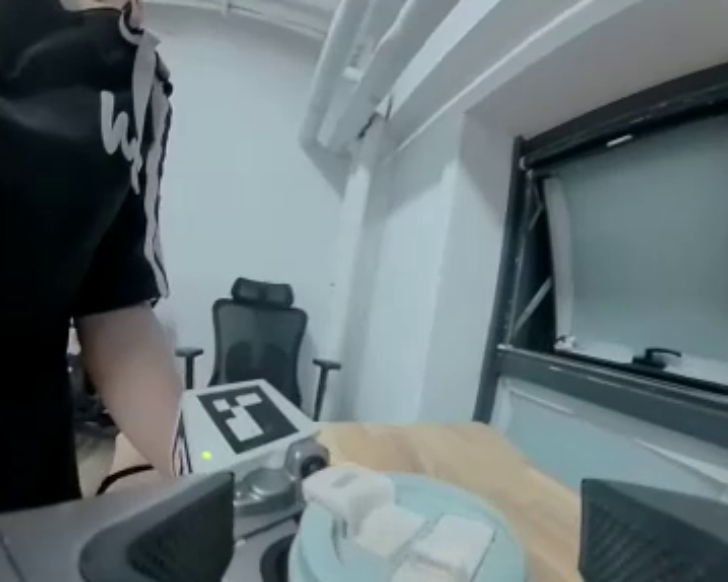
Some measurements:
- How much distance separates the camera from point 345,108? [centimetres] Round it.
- The camera sees point 345,108 at a depth of 155 cm.
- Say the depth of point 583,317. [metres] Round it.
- From the viewpoint of this photo, point 583,317 is 1.03 m away.
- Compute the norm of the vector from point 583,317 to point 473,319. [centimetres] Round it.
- A straight line from point 583,317 to point 473,319 would be 46 cm long.
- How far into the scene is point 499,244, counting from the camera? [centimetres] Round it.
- The distance from the camera to point 499,244 is 113 cm.
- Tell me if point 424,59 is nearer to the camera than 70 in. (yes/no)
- Yes
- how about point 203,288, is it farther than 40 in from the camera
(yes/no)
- Yes
